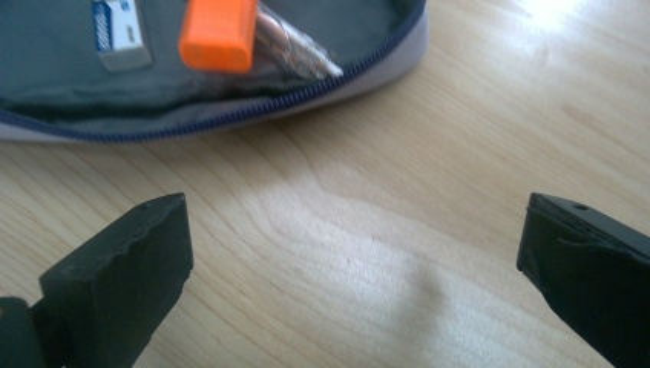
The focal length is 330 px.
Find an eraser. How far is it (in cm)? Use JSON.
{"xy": [123, 51], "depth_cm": 13.4}
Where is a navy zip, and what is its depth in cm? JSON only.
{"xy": [267, 108], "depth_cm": 12.2}
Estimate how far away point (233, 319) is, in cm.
11.3
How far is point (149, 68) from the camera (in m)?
0.140
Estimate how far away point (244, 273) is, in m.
0.119
